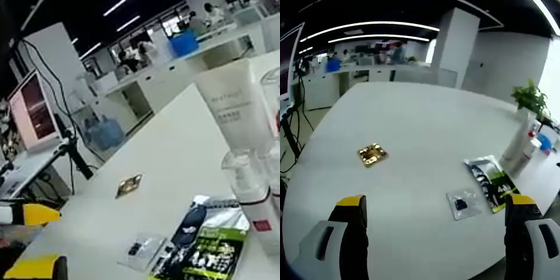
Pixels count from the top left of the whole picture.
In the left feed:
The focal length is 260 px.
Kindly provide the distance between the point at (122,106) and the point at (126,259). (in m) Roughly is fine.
About 3.75 m apart.

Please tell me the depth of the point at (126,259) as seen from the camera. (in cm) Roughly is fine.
Maybe 36 cm.

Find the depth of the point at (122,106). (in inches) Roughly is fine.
The point at (122,106) sits about 159 in away.

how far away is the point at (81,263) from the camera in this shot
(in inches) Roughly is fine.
Estimated at 17 in.

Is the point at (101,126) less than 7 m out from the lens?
Yep

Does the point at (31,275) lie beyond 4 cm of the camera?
Yep

